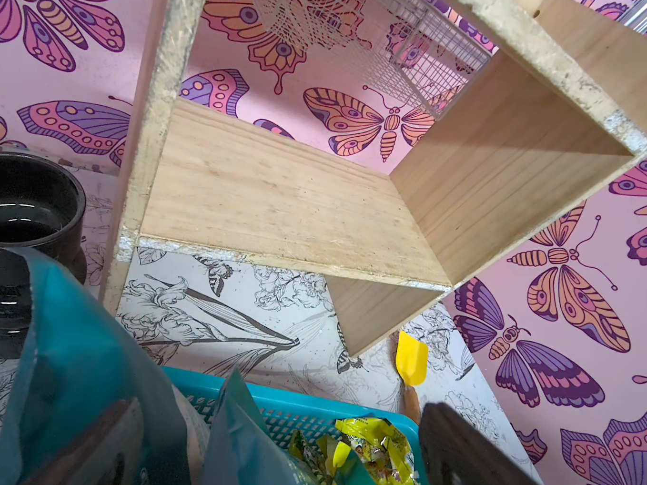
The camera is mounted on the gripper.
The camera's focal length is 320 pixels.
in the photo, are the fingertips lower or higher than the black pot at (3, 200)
Lower.
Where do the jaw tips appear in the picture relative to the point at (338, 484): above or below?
Above.
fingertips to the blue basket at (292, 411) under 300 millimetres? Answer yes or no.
Yes.
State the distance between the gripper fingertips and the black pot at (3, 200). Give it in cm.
Around 30.3 centimetres.
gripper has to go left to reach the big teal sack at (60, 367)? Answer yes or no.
Yes.
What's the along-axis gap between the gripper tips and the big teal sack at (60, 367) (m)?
Around 0.020 metres.
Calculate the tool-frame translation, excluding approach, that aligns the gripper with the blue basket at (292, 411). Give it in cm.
Right by 1.0 centimetres, down by 20.3 centimetres.
